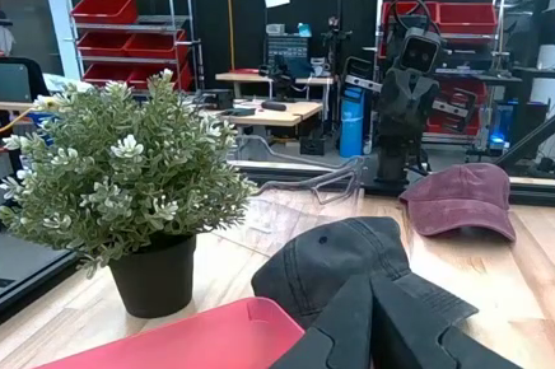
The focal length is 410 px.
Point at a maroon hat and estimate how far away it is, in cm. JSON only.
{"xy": [455, 200], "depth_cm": 61.9}
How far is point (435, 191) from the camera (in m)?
0.653
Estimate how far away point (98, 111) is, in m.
0.317
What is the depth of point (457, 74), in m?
4.700
